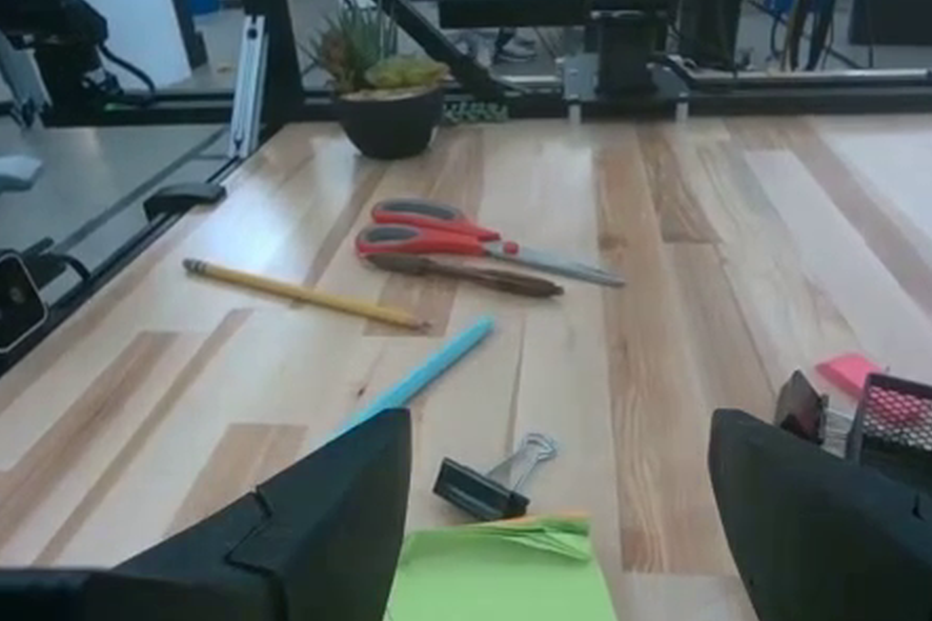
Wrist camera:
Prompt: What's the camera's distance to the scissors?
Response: 47.3 centimeters

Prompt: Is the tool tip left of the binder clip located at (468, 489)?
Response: nope

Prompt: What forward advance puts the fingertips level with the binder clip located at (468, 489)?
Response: 12.7 centimeters

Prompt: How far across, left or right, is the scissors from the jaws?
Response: left: 6.3 centimeters

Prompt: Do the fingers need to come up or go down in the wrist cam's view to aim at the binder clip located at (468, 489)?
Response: down

